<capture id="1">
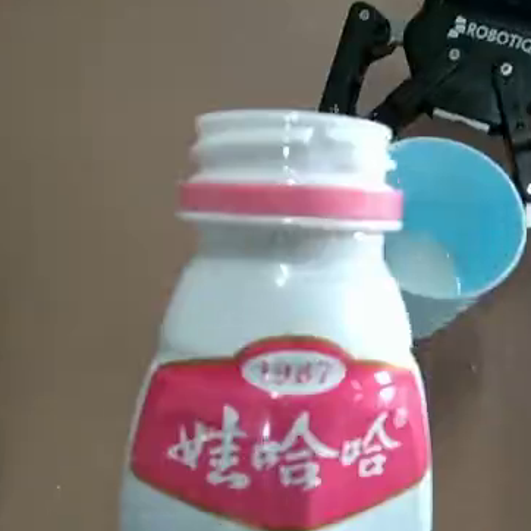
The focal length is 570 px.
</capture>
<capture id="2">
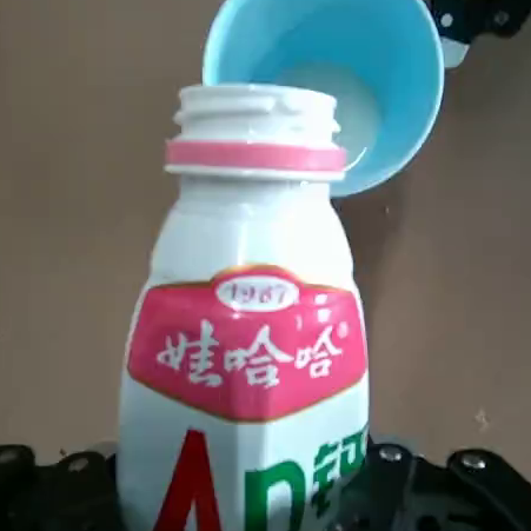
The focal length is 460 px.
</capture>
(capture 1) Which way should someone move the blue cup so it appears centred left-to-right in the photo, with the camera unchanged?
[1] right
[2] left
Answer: 2
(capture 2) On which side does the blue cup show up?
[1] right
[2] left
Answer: 1
